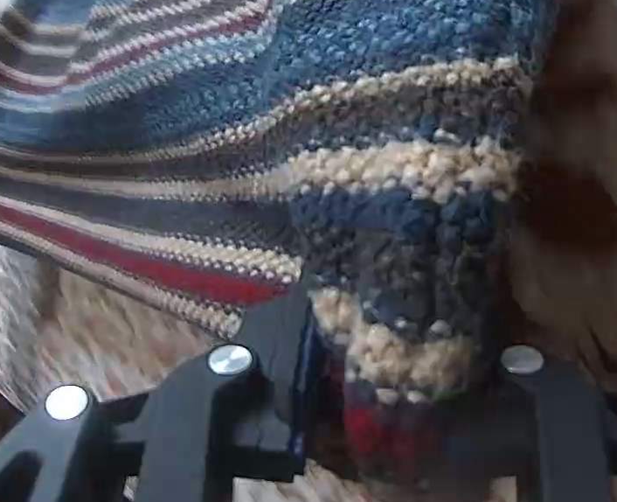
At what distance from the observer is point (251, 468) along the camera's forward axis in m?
0.08

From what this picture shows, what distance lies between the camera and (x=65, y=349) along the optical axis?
40.8 centimetres

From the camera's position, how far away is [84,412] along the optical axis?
75 millimetres

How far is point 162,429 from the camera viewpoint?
0.240 ft

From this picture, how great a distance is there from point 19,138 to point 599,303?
0.34 meters

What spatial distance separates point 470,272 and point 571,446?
3.5cm

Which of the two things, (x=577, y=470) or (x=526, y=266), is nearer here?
(x=577, y=470)

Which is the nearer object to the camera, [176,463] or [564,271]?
[176,463]

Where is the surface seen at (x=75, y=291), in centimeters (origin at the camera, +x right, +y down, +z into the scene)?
(-18.2, 3.9, 39.3)

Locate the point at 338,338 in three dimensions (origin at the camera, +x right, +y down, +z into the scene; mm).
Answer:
(5, 16, 94)

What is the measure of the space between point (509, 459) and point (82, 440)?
6.2 cm

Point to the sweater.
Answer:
(303,46)

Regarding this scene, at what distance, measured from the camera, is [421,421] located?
8.3cm

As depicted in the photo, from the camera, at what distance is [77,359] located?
39.5 cm

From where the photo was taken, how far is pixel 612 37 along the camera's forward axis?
14.7 cm

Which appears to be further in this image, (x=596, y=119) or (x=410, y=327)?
(x=596, y=119)

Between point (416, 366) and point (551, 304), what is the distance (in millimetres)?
105

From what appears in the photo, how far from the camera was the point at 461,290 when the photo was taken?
0.09 m
